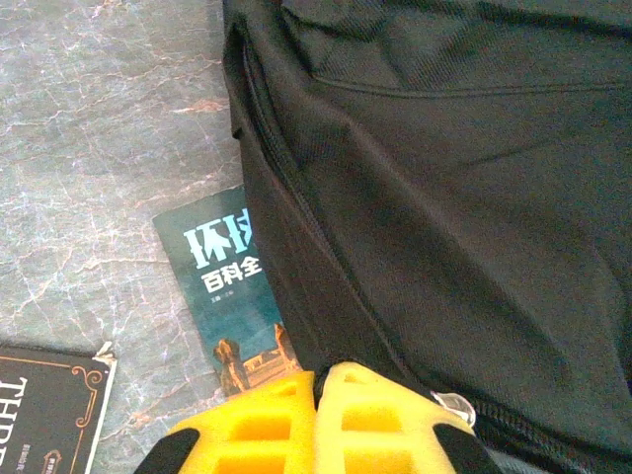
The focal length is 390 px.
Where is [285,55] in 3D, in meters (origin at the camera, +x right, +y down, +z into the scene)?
(-0.015, -0.107, 0.227)

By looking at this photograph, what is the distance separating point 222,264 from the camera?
0.260 meters

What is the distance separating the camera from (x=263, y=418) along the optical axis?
71mm

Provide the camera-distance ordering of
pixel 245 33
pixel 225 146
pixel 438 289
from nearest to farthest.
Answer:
pixel 245 33 < pixel 438 289 < pixel 225 146

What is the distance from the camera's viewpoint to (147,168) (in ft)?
0.841

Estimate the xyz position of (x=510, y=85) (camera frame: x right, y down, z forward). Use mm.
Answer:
(133, -102, 258)

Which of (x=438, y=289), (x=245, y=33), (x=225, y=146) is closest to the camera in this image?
(x=245, y=33)

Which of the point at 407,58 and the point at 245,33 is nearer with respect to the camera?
the point at 245,33

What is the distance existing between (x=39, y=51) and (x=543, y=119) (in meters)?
0.334

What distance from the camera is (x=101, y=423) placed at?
0.763 feet

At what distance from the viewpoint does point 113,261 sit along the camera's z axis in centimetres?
24.6

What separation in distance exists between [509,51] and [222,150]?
203mm

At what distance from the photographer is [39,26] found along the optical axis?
24.9 cm

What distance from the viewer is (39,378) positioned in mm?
223

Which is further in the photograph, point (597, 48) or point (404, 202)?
point (597, 48)

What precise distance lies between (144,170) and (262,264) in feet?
0.326

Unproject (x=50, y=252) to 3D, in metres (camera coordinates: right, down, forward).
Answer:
(-0.161, 0.009, 0.238)

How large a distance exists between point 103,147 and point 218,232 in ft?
0.303

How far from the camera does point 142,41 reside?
10.35 inches

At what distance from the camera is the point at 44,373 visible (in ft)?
0.736

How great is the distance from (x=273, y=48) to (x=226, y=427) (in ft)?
0.690

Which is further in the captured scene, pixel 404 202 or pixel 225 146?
pixel 225 146

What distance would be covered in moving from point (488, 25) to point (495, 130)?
0.224 ft
